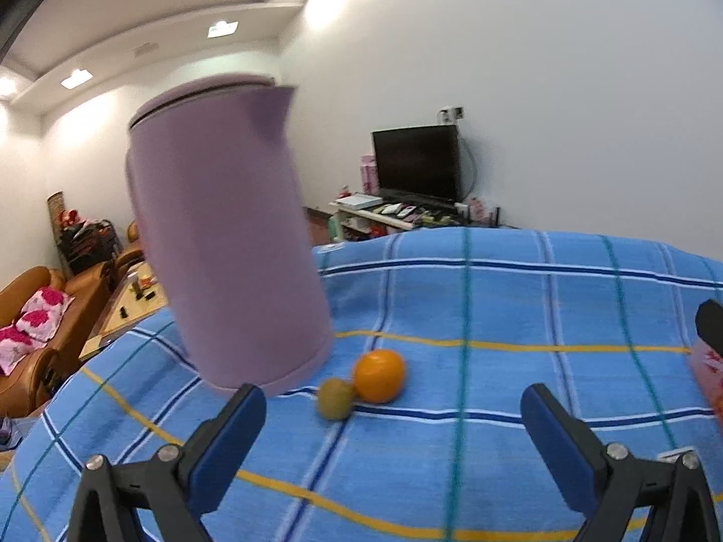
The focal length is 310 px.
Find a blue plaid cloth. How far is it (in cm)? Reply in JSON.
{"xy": [502, 308], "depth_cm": 25.8}
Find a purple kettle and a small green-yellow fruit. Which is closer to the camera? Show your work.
Purple kettle: at (226, 237), depth ≈ 16.6 cm
Small green-yellow fruit: at (335, 398), depth ≈ 18.8 cm
Comparison: 16.6 < 18.8
Answer: purple kettle
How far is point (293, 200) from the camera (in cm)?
20.4
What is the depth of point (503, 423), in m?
0.17
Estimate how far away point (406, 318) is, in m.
0.28
